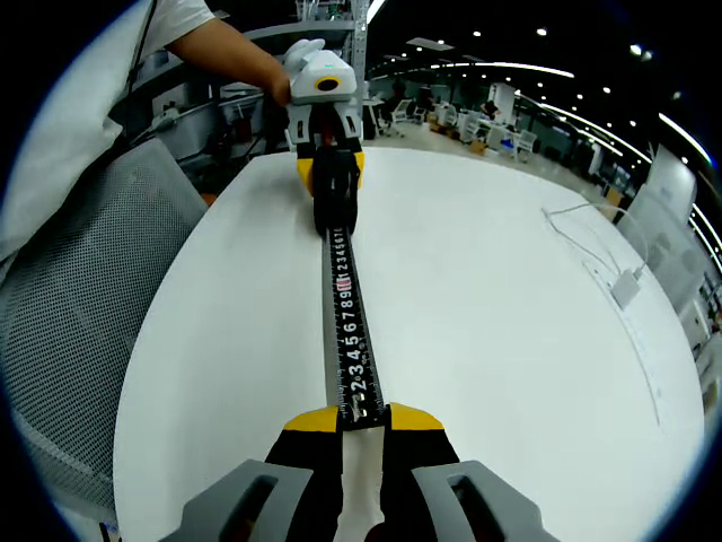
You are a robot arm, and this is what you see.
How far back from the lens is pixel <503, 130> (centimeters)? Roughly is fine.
276 centimeters
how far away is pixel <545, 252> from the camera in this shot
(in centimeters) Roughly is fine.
27 centimeters
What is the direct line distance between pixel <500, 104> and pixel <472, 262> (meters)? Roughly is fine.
5.38 meters
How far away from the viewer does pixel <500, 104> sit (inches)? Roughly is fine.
124 inches
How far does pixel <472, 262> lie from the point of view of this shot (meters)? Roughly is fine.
0.23 meters
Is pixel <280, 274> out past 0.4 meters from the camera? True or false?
False
